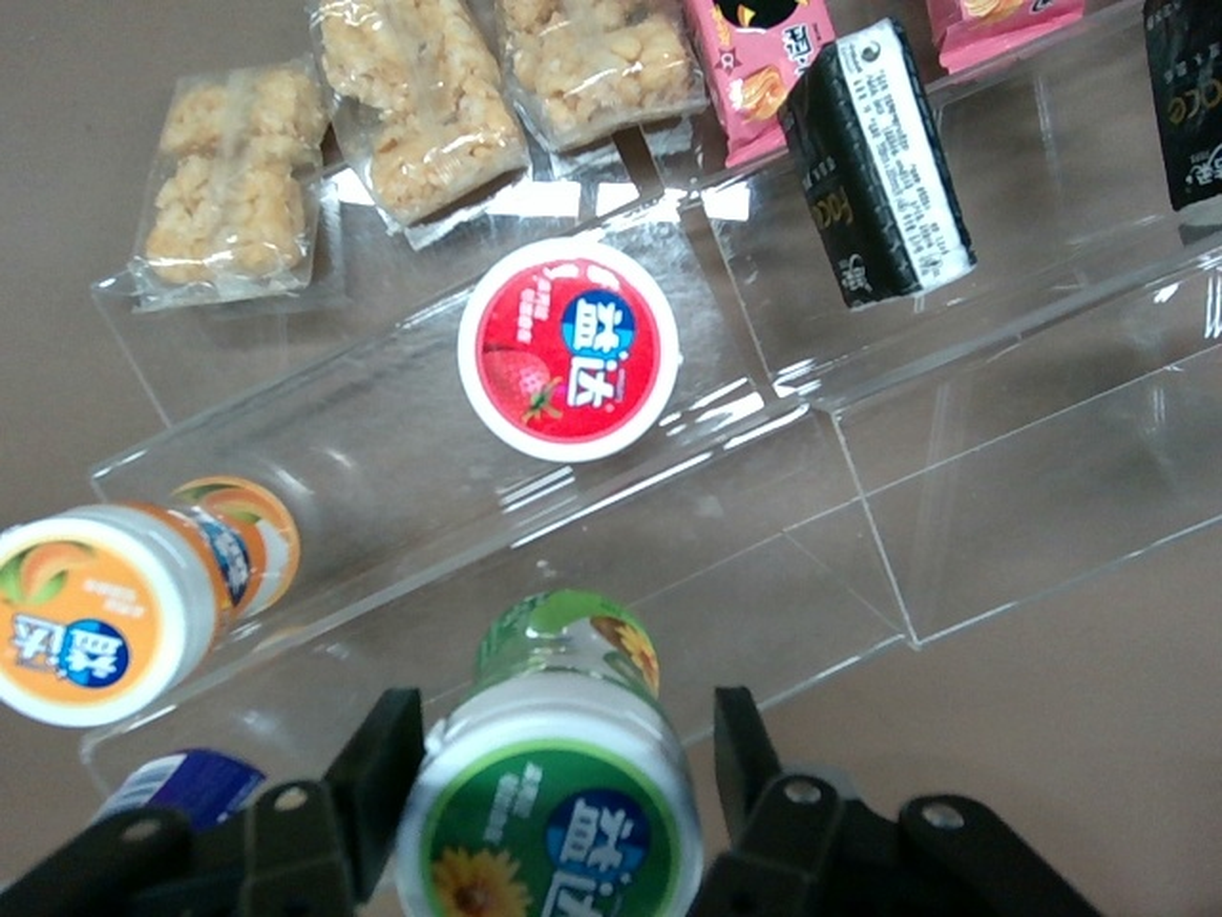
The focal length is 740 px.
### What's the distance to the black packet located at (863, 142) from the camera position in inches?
Roughly 8.1 inches.

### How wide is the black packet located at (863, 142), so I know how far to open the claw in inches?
It measures about 1.8 inches.

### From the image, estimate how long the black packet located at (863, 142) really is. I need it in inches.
Looks like 2.9 inches.

